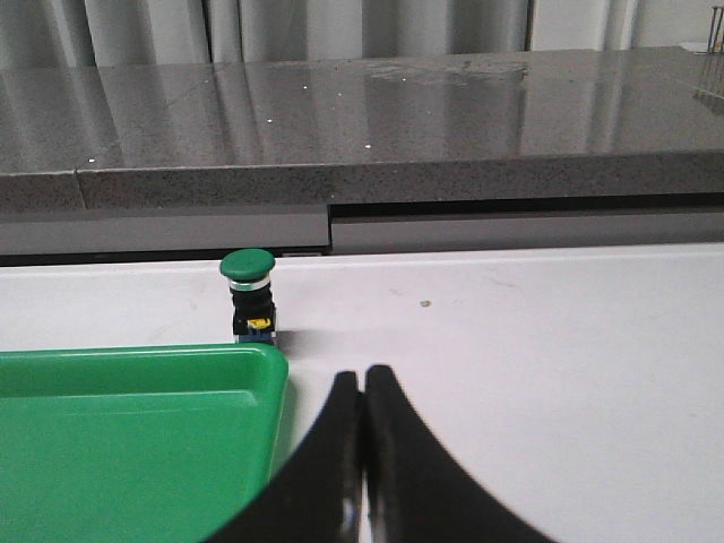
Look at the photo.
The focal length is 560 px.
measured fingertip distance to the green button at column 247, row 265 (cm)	28.5
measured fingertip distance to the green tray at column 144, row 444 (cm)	28.2
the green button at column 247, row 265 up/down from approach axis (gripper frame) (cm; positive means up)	-7.0
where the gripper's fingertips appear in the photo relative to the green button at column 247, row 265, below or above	below
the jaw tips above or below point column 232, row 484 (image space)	above
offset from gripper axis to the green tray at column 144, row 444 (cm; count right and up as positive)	[-13.7, -15.9]
